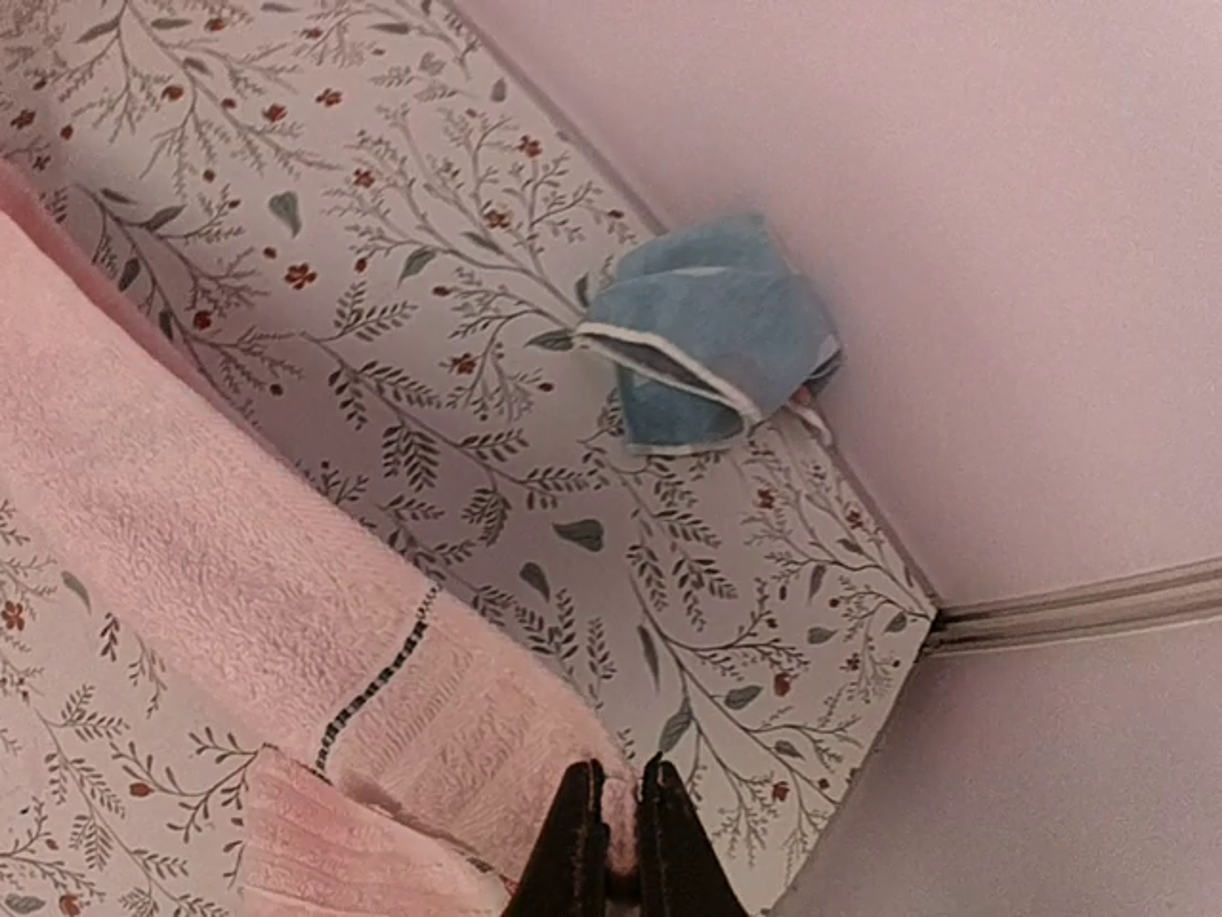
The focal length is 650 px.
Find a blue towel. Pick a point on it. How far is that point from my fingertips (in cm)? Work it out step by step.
Where the fingertips would meet: pixel (622, 787), depth ~ 9.3 cm
Blue towel: pixel (711, 329), depth ~ 37.2 cm
Forward = object depth - fingertip depth = 37.2 - 9.3 = 27.9 cm
Right of the fingertips ~ 5.5 cm
Down from the fingertips ~ -12.5 cm
Total distance = sqrt(forward**2 + right**2 + down**2) = sqrt(27.9**2 + 5.5**2 + (-12.5)**2) = 31.1 cm
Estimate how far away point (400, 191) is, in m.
0.368
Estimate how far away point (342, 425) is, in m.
0.318
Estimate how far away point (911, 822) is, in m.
0.392
